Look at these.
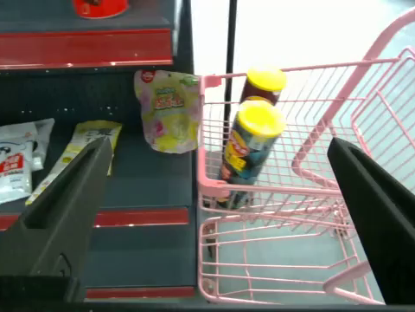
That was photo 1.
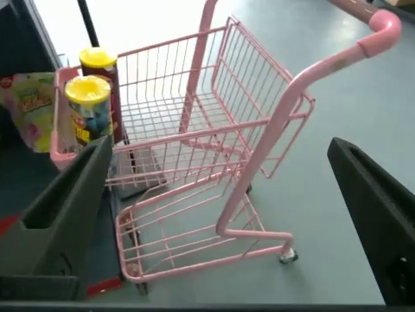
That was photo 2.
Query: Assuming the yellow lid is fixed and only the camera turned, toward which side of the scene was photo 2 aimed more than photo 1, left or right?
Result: Right
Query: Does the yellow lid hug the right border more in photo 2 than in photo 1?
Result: No
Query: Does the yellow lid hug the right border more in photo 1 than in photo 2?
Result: Yes
